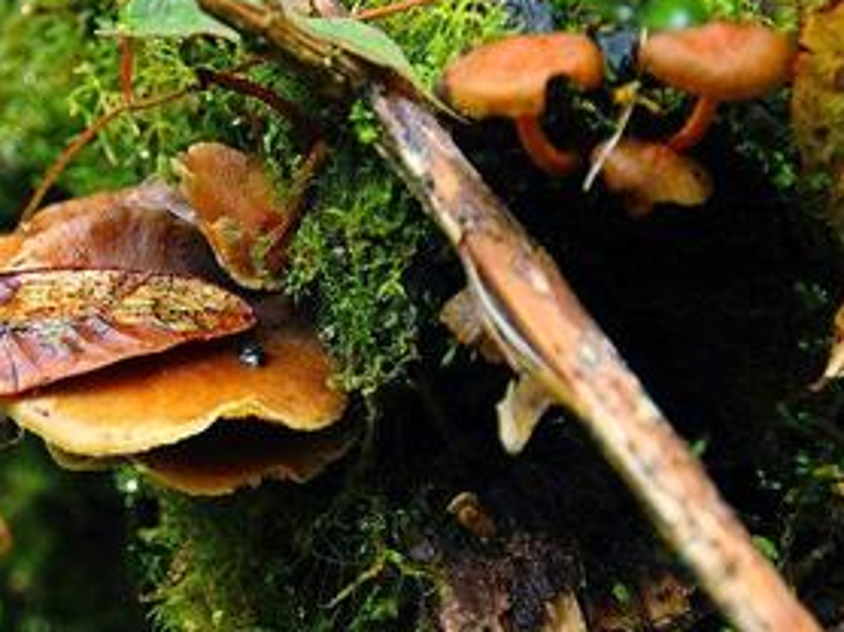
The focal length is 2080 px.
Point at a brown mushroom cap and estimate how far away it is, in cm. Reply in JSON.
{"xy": [192, 393], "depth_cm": 39.4}
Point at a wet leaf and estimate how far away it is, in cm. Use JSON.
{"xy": [31, 329], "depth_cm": 40.2}
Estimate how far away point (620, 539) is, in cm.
40.8
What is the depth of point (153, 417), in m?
0.39
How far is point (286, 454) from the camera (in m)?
0.41
